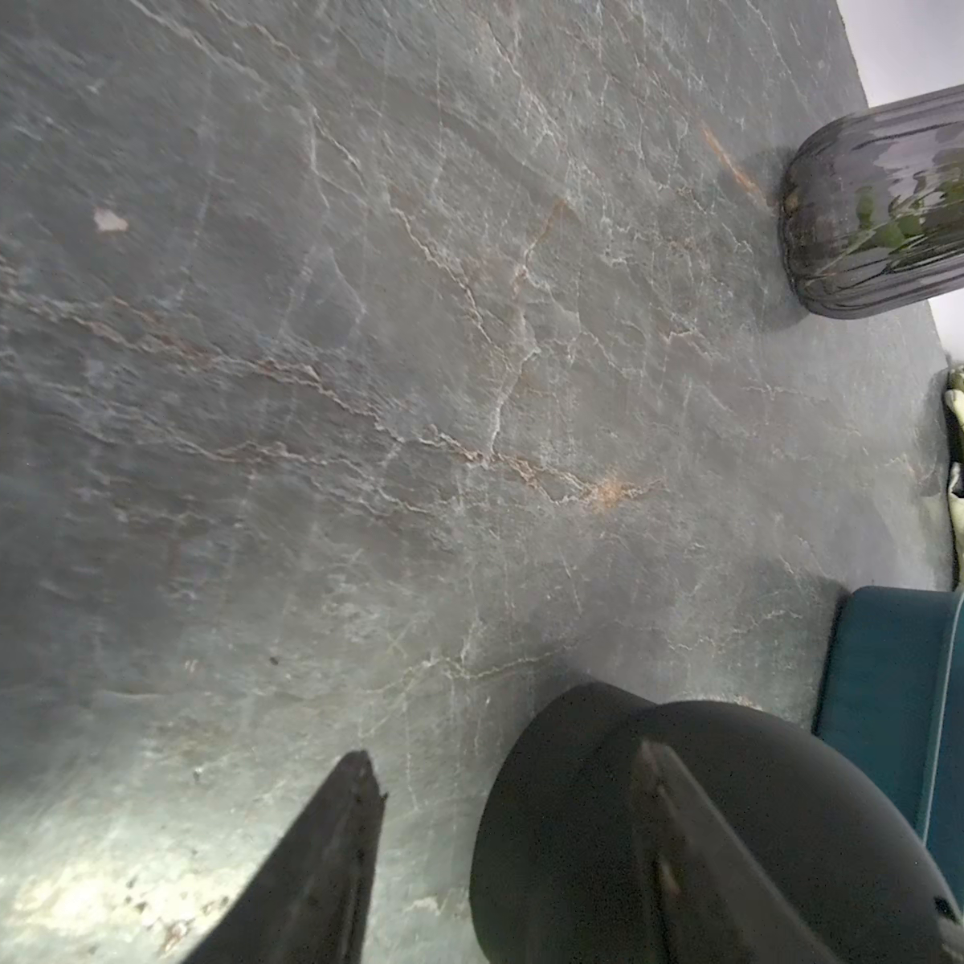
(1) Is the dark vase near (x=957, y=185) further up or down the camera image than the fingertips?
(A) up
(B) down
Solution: A
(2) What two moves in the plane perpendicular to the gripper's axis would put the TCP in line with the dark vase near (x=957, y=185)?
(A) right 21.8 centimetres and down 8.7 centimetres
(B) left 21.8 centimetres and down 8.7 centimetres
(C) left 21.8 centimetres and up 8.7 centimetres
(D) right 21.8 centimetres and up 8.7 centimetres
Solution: D
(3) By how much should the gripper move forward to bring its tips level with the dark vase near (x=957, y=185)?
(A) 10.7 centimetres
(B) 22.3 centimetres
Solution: B
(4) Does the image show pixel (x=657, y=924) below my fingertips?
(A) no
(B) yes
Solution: B
